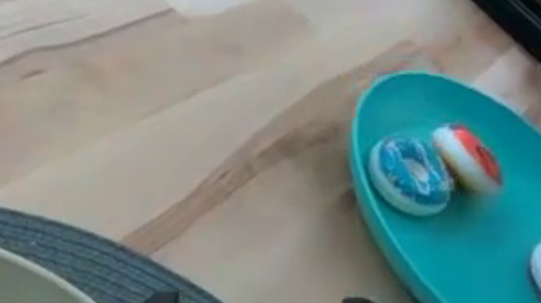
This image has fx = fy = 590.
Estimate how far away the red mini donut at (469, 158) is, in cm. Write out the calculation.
True size ≈ 4.8 cm
Edge pixels: (447, 126), (493, 193)
Size in pixels = √((493 - 447)² + (193 - 126)²) = 81 px
Depth = focal length × true size / size in pixels = 590 × 4.8 / 81 = 35.0 cm
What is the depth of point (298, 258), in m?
0.299
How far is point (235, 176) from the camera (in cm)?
31.2
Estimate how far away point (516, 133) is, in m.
0.403
